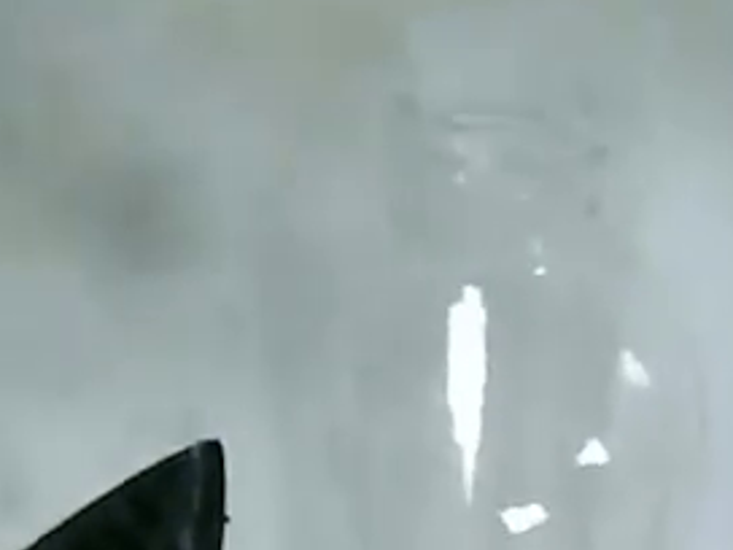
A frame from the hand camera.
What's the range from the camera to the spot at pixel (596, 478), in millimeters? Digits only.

167

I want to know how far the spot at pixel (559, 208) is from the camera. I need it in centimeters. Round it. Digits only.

15

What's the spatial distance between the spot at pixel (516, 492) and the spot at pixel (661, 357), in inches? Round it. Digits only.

1

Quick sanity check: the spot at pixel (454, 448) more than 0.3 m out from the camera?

No

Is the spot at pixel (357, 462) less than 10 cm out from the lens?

No

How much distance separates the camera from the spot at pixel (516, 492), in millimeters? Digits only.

166

